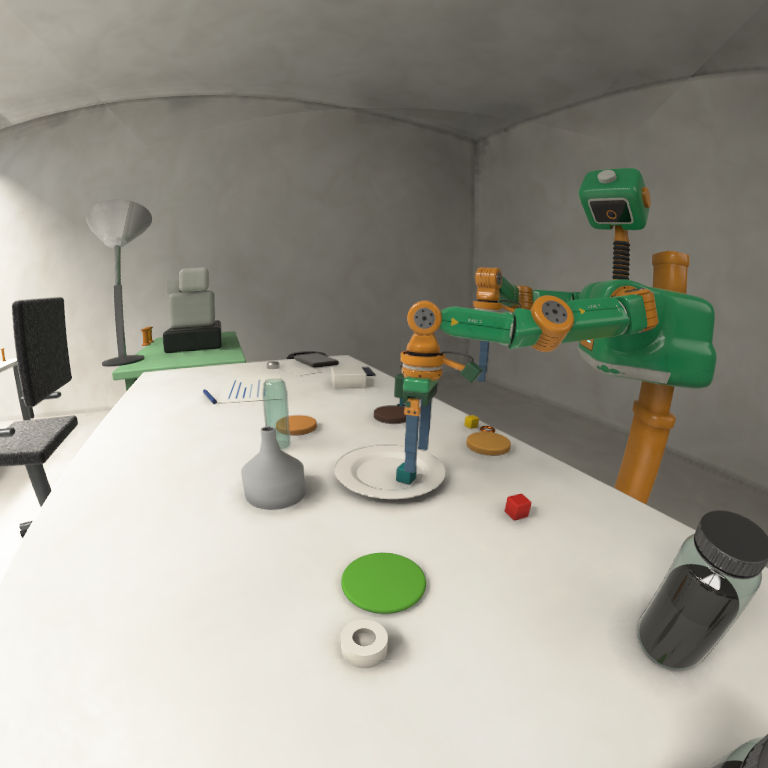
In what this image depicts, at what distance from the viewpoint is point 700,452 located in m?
1.962

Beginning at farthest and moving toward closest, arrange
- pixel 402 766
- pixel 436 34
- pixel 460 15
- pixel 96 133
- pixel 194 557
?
1. pixel 96 133
2. pixel 436 34
3. pixel 460 15
4. pixel 194 557
5. pixel 402 766

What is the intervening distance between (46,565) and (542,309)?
0.823 meters

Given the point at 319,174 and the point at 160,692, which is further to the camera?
the point at 319,174

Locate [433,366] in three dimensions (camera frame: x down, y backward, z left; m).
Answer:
(-0.026, -0.525, -0.074)

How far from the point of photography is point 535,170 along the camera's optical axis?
312.5 centimetres

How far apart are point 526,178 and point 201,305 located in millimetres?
3548

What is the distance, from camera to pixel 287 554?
1.338ft

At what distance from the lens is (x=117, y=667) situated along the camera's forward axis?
190 mm

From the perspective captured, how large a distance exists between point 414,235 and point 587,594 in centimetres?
407.1

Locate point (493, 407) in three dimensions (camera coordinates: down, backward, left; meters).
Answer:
(0.231, -3.337, -1.075)

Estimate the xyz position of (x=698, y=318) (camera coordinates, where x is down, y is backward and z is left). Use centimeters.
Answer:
(-13.8, -52.4, -66.4)

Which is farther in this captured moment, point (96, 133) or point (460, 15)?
point (96, 133)

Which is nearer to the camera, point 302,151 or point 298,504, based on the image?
point 298,504

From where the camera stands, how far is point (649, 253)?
2221 millimetres

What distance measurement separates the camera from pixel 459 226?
161.45 inches

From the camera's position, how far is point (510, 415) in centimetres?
311.7

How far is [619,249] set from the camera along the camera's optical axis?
64.7 cm

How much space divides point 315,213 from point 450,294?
193.7 cm

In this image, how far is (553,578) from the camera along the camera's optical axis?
35.8cm

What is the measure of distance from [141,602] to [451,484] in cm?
51.2

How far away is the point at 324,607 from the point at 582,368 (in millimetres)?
3395

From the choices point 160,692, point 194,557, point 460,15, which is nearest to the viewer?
point 160,692
